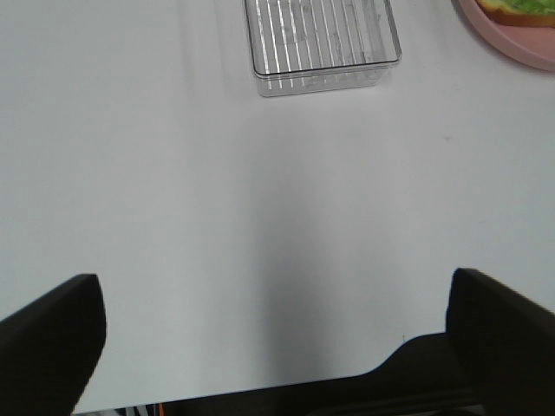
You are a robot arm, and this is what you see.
How far apart are the jaw tips and the plate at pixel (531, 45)?
A) 8.6 in
B) 17.0 in
C) 4.4 in
B) 17.0 in
Relative move from jaws to the bread?
A) 9.1 in left, then 3.2 in up, then 13.6 in forward
B) 9.1 in left, then 3.2 in down, then 13.6 in forward
C) 9.1 in right, then 3.2 in down, then 13.6 in forward
D) 9.1 in right, then 3.2 in up, then 13.6 in forward
D) 9.1 in right, then 3.2 in up, then 13.6 in forward
